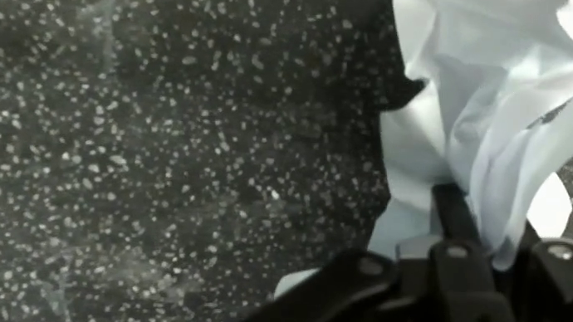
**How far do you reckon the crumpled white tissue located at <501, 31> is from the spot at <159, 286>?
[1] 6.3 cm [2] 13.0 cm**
[2]

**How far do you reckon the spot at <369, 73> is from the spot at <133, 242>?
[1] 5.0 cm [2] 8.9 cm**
[2]

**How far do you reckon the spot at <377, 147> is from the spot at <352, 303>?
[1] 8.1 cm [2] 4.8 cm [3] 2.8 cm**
[1]

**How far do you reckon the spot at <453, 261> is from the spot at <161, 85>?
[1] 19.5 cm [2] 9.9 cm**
[2]

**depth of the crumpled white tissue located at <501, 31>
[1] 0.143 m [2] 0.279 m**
[1]

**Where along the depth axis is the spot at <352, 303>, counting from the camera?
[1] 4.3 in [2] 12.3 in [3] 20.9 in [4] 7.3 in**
[1]

